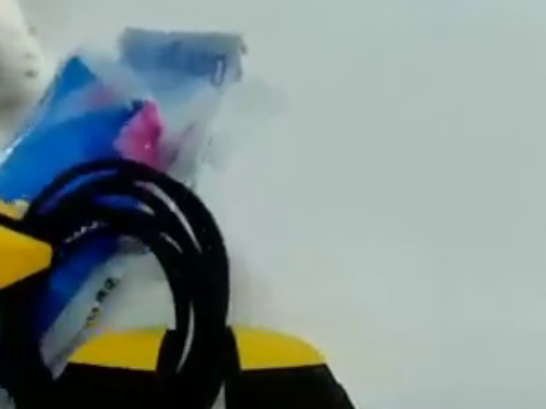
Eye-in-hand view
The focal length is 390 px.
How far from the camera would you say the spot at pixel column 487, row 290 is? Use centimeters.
Around 12.7cm.
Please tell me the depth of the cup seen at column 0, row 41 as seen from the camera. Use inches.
Around 7.8in.
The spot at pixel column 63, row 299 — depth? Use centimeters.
Around 15.0cm.
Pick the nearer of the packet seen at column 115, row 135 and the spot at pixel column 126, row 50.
The packet seen at column 115, row 135.
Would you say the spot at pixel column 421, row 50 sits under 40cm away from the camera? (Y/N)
Y.
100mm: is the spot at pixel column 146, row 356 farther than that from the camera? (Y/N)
N.
